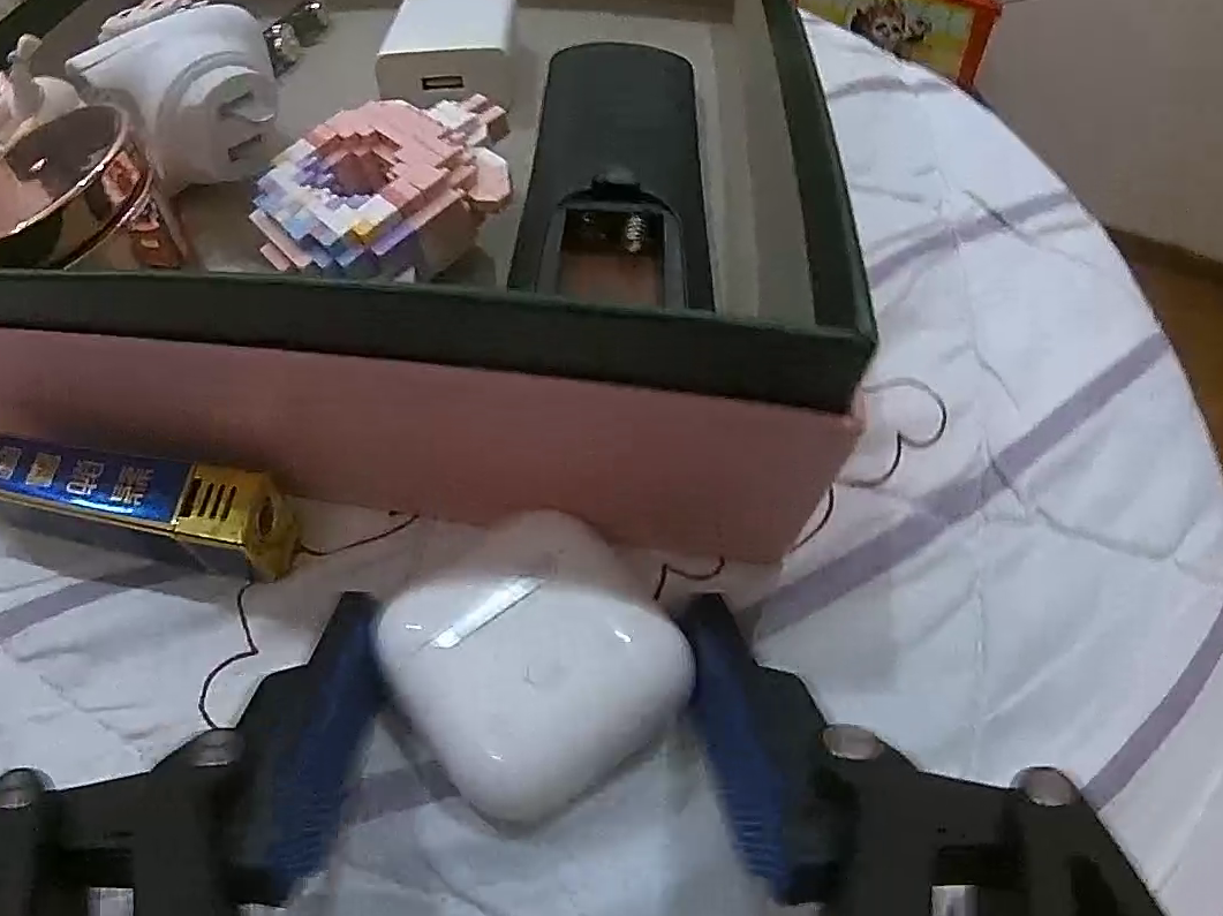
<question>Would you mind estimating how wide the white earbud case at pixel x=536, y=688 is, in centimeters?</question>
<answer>Best guess: 4 centimeters.</answer>
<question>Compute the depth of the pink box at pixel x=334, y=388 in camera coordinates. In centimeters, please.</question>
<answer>The depth is 10 centimeters.</answer>
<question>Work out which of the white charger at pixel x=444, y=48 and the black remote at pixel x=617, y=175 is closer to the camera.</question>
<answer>The black remote is closest.</answer>
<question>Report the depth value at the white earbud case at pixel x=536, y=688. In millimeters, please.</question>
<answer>I'd say 98 millimeters.</answer>
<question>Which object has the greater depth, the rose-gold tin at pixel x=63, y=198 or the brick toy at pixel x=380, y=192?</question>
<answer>Probably the brick toy.</answer>
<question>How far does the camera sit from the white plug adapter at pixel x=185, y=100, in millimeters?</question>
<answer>It's 148 millimeters away.</answer>
